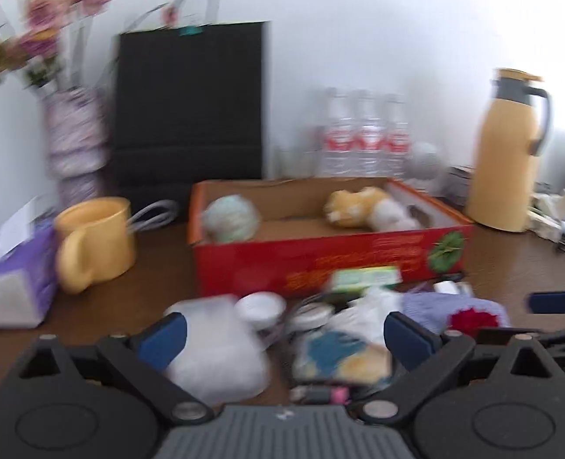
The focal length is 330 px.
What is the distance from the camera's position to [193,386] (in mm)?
196

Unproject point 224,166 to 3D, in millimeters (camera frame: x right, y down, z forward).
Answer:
(-94, -102, 515)

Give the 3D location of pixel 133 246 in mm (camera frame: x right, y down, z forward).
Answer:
(-196, 22, 402)

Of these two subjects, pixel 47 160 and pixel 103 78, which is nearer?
pixel 47 160

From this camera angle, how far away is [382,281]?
0.29m

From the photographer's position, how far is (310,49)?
0.57m

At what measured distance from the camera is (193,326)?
0.760ft

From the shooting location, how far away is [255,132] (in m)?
0.50

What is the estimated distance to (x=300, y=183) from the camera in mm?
529

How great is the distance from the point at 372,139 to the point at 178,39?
39.6 cm

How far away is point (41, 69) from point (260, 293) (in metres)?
0.50

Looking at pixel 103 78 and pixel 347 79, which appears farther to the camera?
pixel 347 79

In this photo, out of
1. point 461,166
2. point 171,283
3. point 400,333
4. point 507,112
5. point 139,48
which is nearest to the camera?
point 400,333

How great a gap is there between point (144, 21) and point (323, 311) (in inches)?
21.47

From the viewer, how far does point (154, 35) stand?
1.406ft

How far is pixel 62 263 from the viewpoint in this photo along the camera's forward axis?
0.28m

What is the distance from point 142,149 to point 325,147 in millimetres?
327

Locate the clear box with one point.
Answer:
(216, 352)
